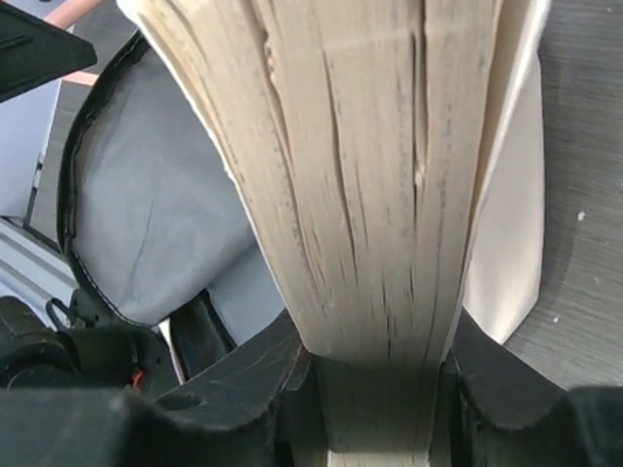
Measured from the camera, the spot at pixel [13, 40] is thirty-three centimetres away.
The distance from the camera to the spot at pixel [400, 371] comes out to ten centimetres.
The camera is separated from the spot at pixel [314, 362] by ten centimetres.
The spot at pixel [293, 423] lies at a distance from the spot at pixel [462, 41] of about five centimetres.
